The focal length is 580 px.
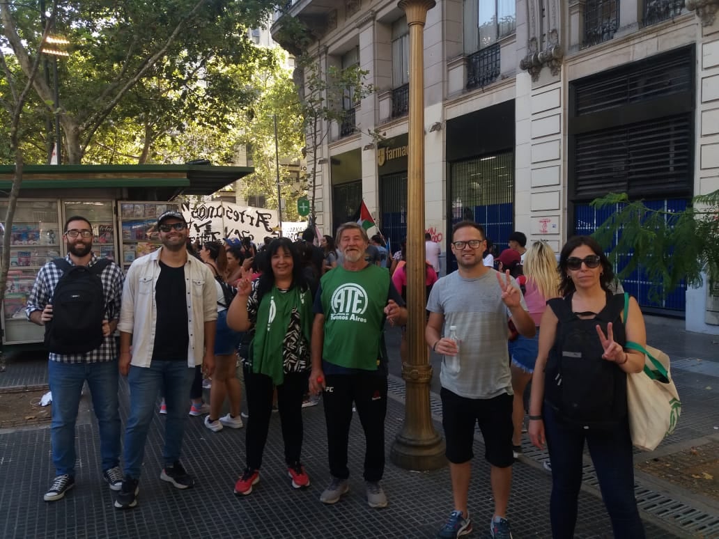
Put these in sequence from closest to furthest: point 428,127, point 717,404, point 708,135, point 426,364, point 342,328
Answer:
point 342,328, point 426,364, point 717,404, point 708,135, point 428,127

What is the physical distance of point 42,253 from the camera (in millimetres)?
8938

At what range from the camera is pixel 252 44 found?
14.5 m

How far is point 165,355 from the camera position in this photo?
3943mm

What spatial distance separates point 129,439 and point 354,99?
48.8 feet

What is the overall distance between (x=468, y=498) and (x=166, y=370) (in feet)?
7.40

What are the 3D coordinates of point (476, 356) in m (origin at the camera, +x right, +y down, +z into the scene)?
(0.66, 0.49, 3.27)

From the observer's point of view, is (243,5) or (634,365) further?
(243,5)

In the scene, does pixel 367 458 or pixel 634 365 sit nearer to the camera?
pixel 634 365

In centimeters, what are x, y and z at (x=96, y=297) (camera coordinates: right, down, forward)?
(-178, 19, 393)

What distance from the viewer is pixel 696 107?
32.2 feet

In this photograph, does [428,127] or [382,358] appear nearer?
[382,358]

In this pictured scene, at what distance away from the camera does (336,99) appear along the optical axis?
19.6 meters

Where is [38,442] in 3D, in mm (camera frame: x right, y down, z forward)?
(-2818, 1521, 5102)

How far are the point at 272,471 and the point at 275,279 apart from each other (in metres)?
1.52

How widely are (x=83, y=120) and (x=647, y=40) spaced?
38.6 feet

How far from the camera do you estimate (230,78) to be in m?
14.9

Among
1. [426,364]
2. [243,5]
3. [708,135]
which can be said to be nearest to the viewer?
[426,364]

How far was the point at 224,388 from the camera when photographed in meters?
5.36

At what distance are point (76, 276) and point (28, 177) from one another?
525cm

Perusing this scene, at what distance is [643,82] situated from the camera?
10.9 meters

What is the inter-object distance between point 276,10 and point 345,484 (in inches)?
462

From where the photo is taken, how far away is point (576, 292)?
2.91 meters
